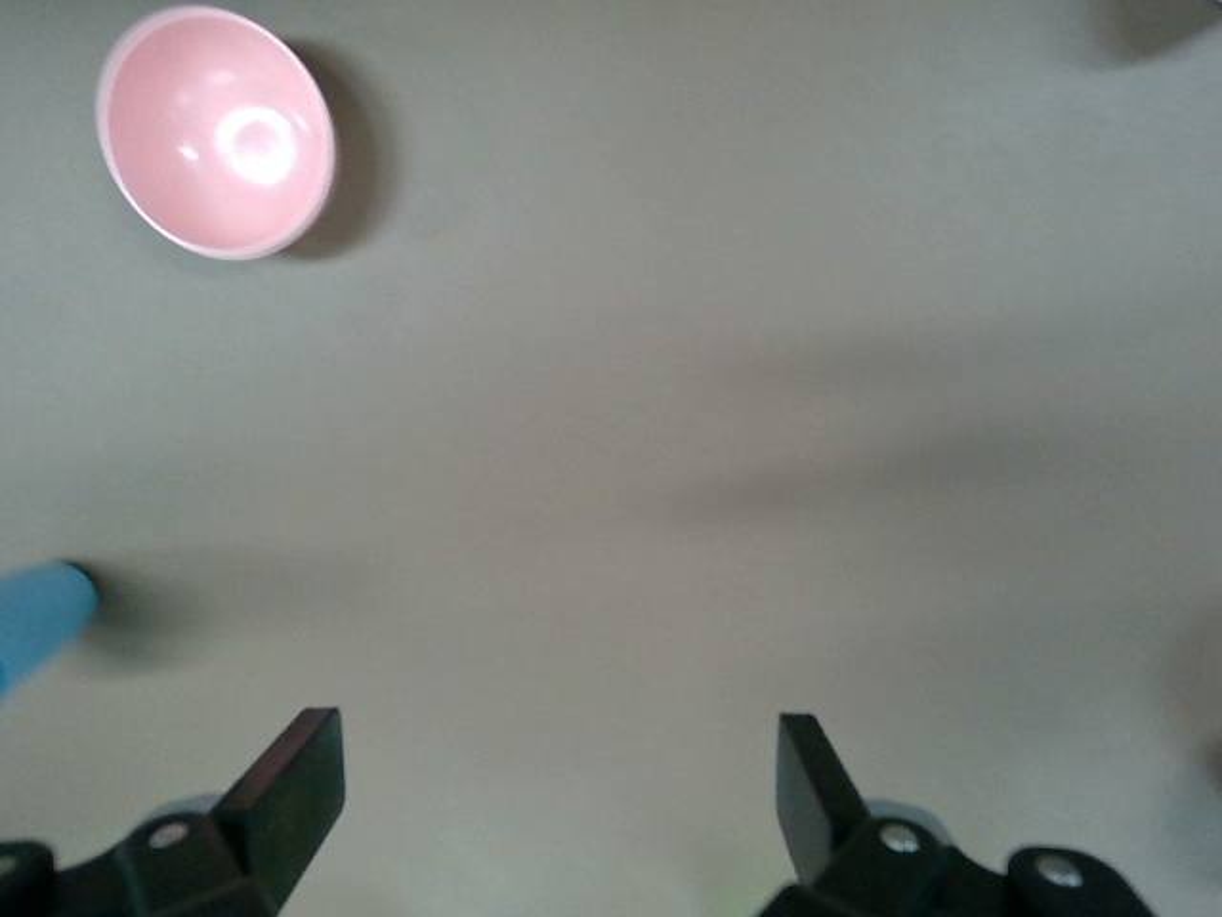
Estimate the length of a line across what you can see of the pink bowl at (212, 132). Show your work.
Actual size ≈ 13.6 cm
Edge pixels: (133, 207), (297, 58)
Size in the image = √((297 − 133)² + (207 − 58)²) = 222 px
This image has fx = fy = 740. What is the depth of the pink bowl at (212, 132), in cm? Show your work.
Distance from the camera = focal length × actual size / size in the image = 740 × 13.6 / 222 = 45.3 cm
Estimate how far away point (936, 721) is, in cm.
59.8
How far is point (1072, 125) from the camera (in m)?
0.479
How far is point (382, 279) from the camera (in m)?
0.508
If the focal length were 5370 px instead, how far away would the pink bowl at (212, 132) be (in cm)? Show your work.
Distance from the camera = focal length × actual size / size in the image = 5370 × 13.6 / 222 = 329.0 cm
